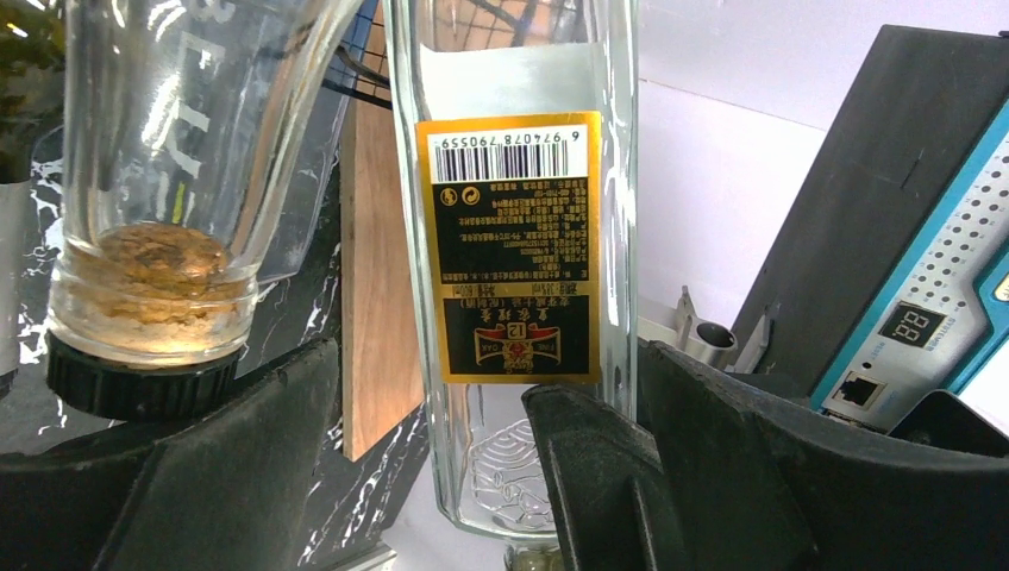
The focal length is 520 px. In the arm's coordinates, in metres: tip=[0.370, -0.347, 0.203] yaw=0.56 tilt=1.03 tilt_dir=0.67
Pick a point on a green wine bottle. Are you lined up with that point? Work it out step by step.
Green wine bottle: at (32, 66)
Going straight down, the gripper lands at: (486, 351)
Offset right in the image ~ -0.027 m
Offset up in the image ~ 0.066 m
Image right, in the arm's axes = (cos(yaw), sin(yaw)) = (cos(0.56), sin(0.56)) = (0.847, 0.531)
Image up, in the arm's axes = (-sin(yaw), cos(yaw)) = (-0.531, 0.847)
Move = offset right * image right + offset up * image up = -0.027 * (0.847, 0.531) + 0.066 * (-0.531, 0.847) = (-0.058, 0.042) m
Target = tip + move = (0.370, -0.347) + (-0.058, 0.042) = (0.312, -0.305) m
Length of the move = sqrt((-0.058)**2 + 0.042**2) = 0.072 m
Lined up (within 0.02 m)? 0.072 >= 0.02, so no
